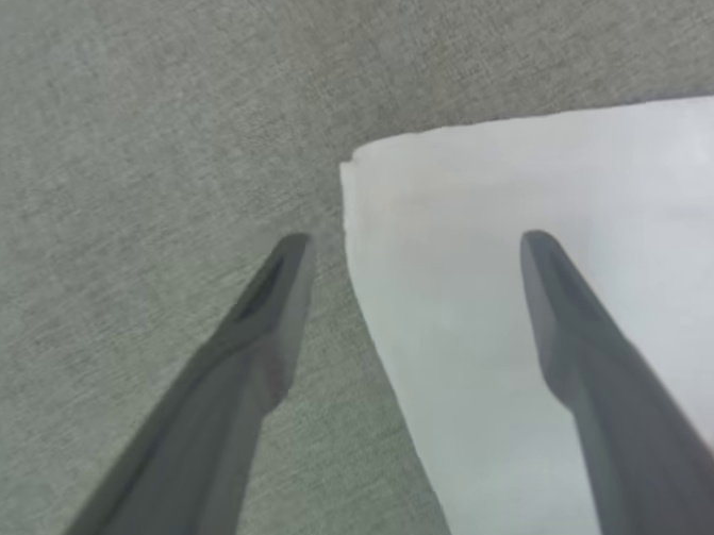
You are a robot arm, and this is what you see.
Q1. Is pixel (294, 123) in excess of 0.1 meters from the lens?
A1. yes

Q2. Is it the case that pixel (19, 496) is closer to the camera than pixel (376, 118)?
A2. no

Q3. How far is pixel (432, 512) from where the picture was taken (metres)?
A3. 0.134 meters

